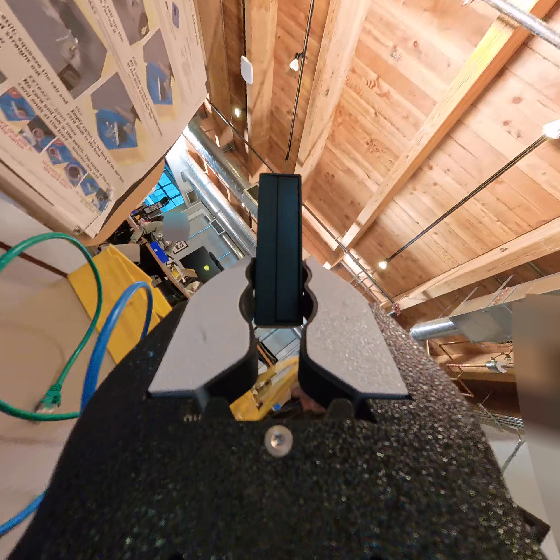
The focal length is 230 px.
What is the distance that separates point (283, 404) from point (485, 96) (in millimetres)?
2663

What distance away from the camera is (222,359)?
0.231ft

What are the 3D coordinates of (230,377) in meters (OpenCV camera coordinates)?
(-0.014, 0.028, 0.067)

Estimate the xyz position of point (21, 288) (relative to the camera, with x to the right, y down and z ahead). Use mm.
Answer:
(-367, 11, 333)

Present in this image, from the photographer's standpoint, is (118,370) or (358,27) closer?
(118,370)

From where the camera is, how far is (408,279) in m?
3.575

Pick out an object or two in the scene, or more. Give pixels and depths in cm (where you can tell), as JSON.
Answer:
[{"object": "wooden ceiling", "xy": [424, 121]}, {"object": "black switch", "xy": [278, 242], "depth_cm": 12.3}, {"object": "black-and-white square marker", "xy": [181, 245]}]

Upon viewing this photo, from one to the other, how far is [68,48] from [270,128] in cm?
456.3

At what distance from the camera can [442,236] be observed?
274.6 cm

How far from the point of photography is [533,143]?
174.1 cm

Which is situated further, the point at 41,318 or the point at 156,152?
the point at 156,152

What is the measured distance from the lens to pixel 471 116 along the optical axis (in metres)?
1.943

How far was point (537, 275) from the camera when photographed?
219.6cm

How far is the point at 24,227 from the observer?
454 millimetres

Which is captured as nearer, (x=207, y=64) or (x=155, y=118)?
(x=155, y=118)

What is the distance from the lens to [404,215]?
2.986 metres

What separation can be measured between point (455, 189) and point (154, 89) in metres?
2.832

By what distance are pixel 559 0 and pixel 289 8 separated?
8.080 feet
